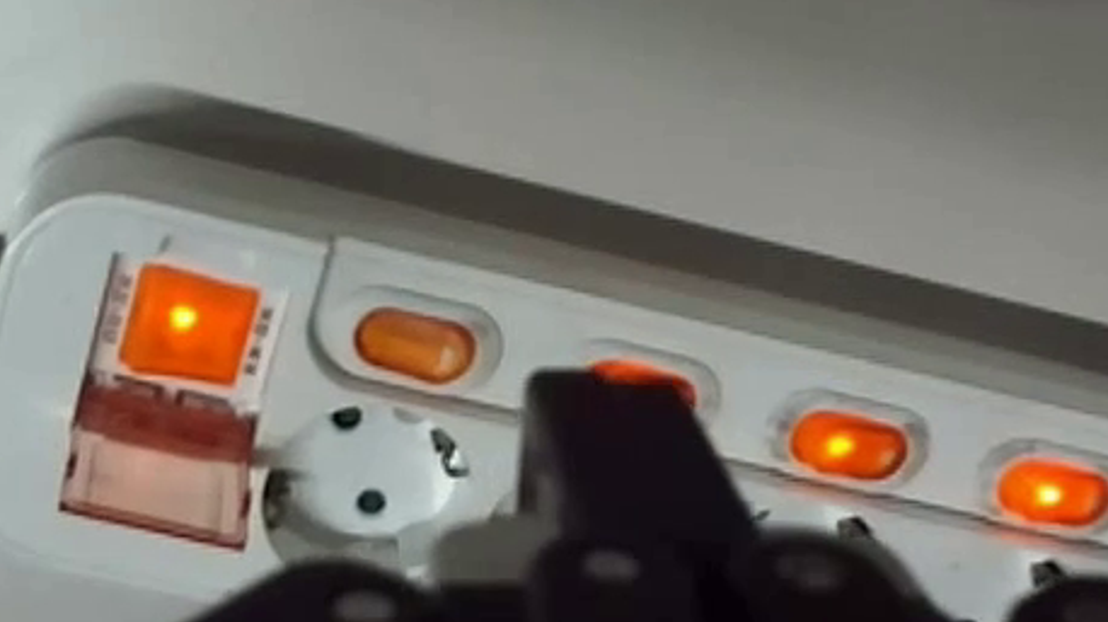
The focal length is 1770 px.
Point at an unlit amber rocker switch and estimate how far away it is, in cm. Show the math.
Position in the image: (414, 344)
Endpoints: (351, 333), (475, 358)
Size in pixels = sqrt((475 - 351)**2 + (358 - 333)**2) = 126 px
True size ~ 2.3 cm
Distance from the camera = focal length * true size / size in pixels = 1770 * 2.3 / 126 = 32.3 cm
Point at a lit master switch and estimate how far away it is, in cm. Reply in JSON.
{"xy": [189, 323], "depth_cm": 31.3}
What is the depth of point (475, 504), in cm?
33.2
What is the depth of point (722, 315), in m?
0.326
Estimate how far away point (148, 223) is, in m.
0.304
